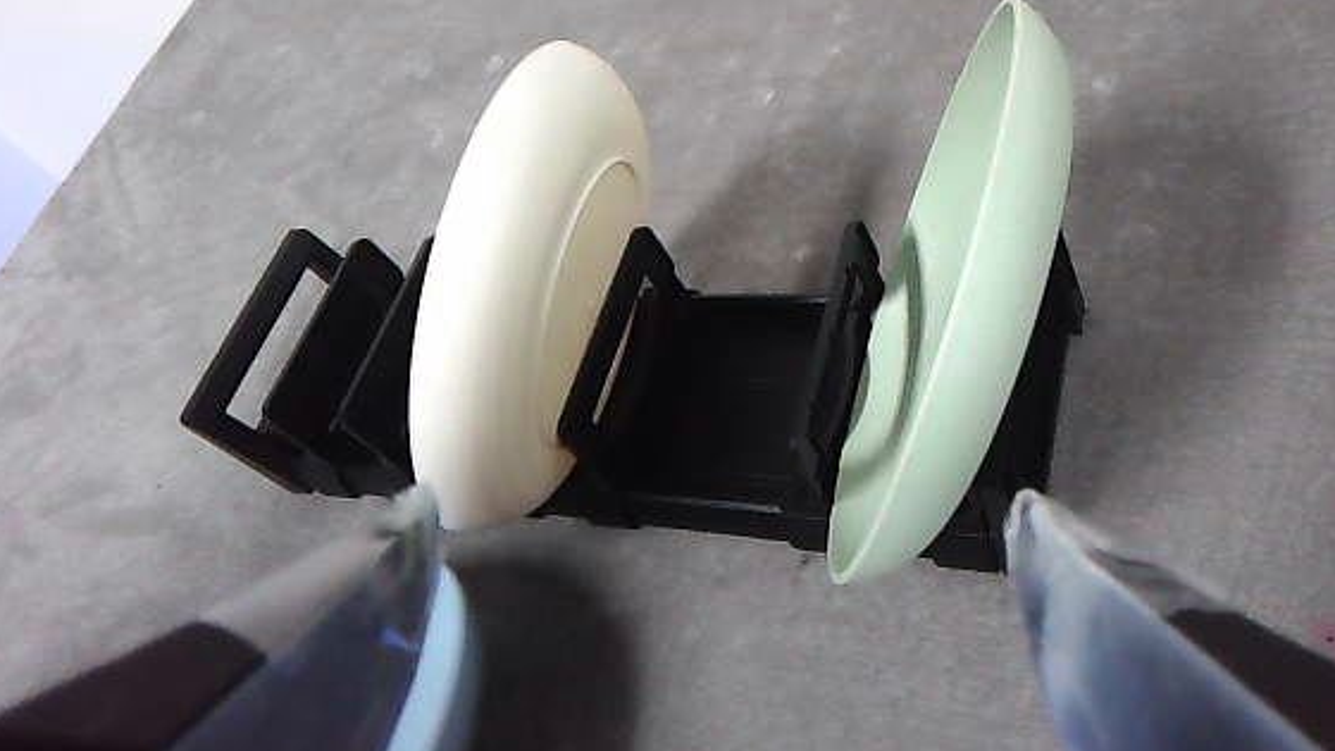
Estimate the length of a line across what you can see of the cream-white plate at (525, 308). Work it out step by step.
Real size: about 18.1 cm
Edges: (452, 528), (590, 51)
Size in pixels = sqrt((590 - 452)^2 + (528 - 51)^2) = 497 px
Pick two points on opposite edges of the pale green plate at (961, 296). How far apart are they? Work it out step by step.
Real size: about 16.3 cm
Edges: (867, 578), (1052, 32)
Size in pixels = sqrt((1052 - 867)^2 + (578 - 32)^2) = 576 px
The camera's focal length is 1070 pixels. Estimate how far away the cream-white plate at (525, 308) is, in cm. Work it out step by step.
Depth = focal length * real size / size in pixels = 1070 * 18.1 / 497 = 39.0 cm
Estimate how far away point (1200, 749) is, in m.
0.09
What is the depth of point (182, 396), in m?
0.66
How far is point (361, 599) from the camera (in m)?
0.10
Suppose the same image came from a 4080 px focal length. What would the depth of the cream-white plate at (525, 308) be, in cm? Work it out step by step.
Depth = focal length * real size / size in pixels = 4080 * 18.1 / 497 = 148.6 cm
